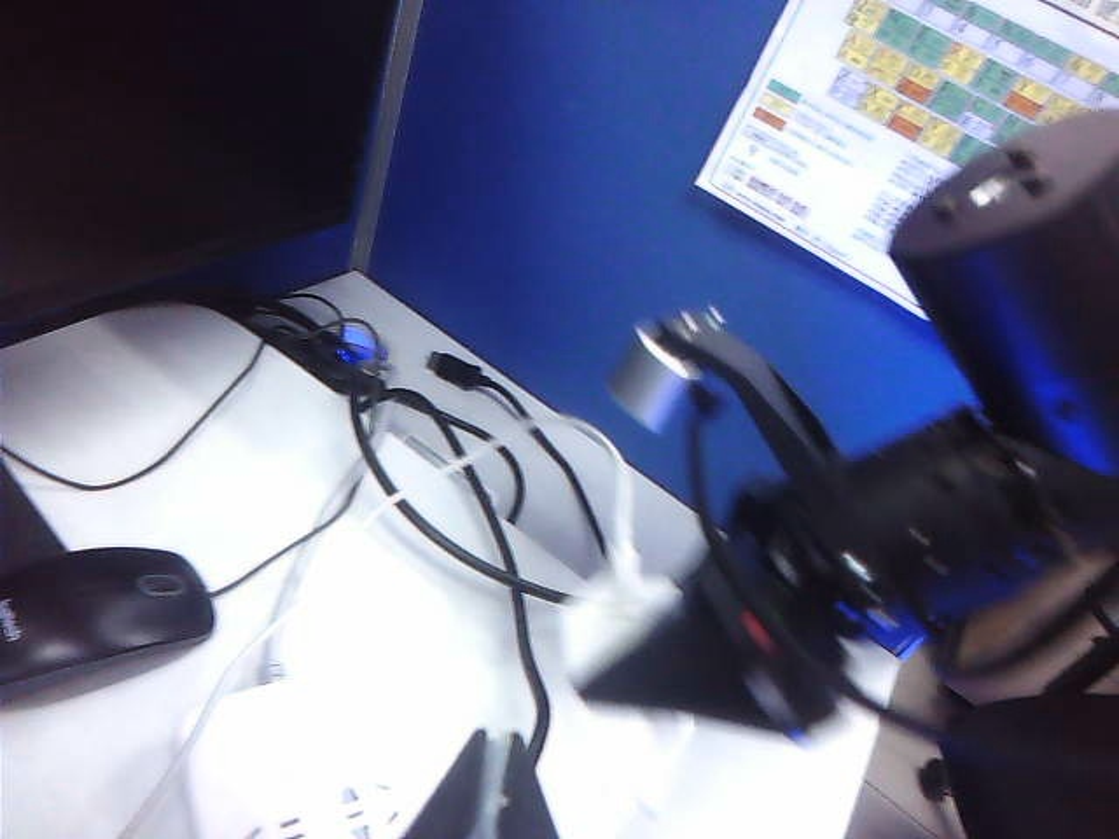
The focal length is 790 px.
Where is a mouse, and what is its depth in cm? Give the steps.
Pixel: (98, 612)
Edge pixels: (80, 550), (110, 663)
Size in the image = √((110 - 80)² + (663 - 550)²) = 117 px
Real size ≈ 5.5 cm
Depth = focal length · real size / size in the image = 790 · 5.5 / 117 = 37.1 cm
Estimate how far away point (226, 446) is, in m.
0.483
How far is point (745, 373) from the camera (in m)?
0.254
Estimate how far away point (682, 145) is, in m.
0.525
